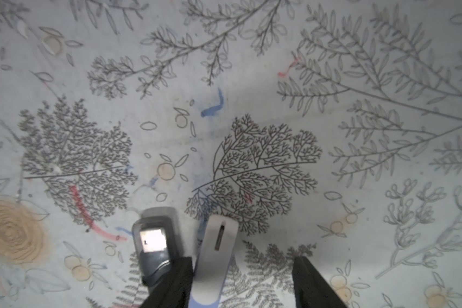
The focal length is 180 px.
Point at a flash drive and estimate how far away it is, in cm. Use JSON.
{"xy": [217, 245], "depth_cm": 9.7}
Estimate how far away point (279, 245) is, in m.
0.103
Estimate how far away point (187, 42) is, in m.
0.082
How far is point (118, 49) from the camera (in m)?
0.083
